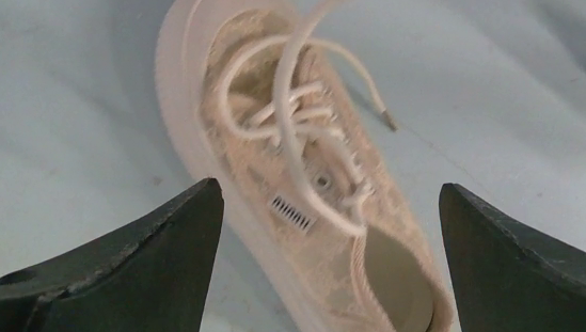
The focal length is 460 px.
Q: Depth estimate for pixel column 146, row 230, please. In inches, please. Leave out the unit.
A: 4.1
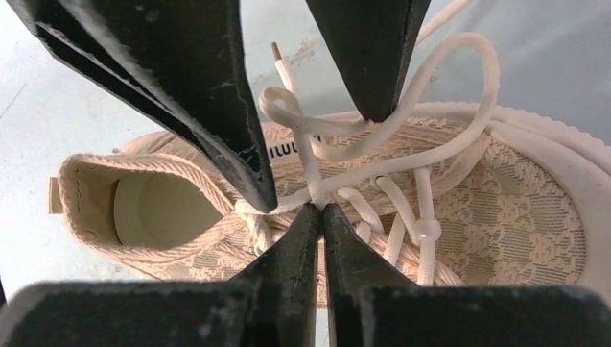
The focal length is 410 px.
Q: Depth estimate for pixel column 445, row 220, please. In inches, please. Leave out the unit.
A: 6.6
